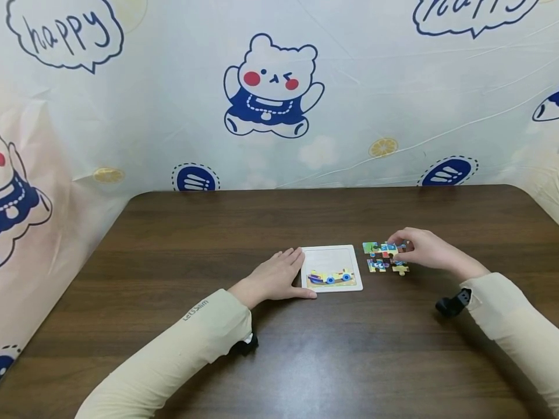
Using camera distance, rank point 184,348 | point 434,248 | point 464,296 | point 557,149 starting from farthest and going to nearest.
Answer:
point 557,149
point 434,248
point 464,296
point 184,348

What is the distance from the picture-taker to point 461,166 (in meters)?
0.636

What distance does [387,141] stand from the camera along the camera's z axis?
58.3 cm

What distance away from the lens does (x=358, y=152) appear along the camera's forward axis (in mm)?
617

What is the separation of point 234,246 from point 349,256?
240 mm

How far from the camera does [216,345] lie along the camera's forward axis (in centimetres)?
35.3

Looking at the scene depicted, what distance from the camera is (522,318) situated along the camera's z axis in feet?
1.024

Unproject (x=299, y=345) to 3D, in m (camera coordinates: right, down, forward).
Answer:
(0.032, 0.233, 0.422)

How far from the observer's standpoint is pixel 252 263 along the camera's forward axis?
0.545 m

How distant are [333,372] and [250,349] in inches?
5.06

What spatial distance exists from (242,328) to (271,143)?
41.6 centimetres

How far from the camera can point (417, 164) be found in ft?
2.073

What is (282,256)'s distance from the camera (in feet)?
1.725

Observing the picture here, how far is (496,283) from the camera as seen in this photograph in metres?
0.342

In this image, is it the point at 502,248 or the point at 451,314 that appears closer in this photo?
the point at 451,314

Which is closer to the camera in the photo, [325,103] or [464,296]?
[464,296]

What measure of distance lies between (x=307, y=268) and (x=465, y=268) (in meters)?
0.263

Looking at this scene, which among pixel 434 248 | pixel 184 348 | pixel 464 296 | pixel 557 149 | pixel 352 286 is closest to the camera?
pixel 184 348

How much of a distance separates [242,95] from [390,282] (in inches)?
18.83

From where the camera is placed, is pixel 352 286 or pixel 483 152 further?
pixel 483 152

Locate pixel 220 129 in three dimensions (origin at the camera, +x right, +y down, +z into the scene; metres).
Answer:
(-0.123, -0.190, 0.594)

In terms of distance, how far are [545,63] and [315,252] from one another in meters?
0.553

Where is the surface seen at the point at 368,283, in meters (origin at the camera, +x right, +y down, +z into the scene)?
(0.164, 0.152, 0.491)
